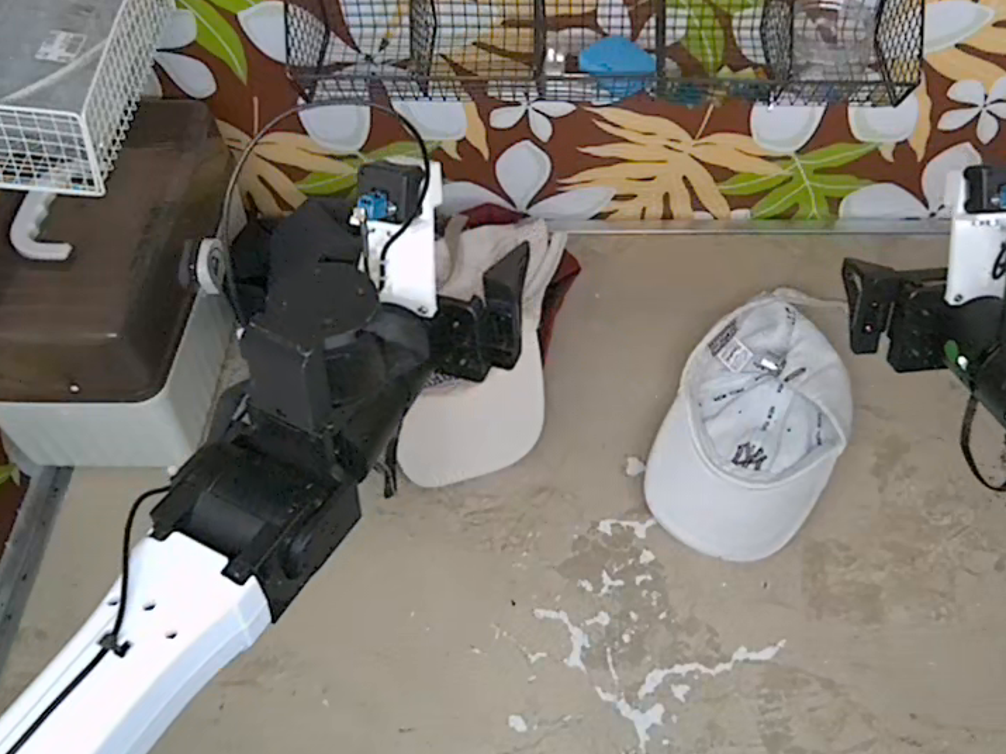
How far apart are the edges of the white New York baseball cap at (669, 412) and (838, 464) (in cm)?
17.1
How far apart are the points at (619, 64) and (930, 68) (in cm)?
37.0
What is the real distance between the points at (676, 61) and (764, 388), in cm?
35.9
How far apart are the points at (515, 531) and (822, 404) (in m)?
0.32
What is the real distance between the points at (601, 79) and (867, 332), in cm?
36.8
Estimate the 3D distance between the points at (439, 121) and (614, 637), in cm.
60.1
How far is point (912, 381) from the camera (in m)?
1.11
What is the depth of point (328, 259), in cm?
65.0
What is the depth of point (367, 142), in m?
1.19
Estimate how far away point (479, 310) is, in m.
0.62
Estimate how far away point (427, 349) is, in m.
0.62
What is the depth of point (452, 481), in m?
1.00
